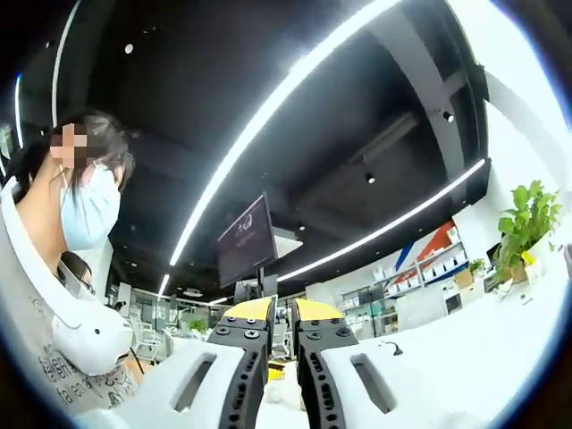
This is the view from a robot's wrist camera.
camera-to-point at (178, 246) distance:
3.54 m
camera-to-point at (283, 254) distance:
4.03 m
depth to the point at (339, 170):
2.77 m
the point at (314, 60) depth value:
1.12 m
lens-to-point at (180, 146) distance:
2.30 m
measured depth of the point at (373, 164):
2.66 m
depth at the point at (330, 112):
2.04 m
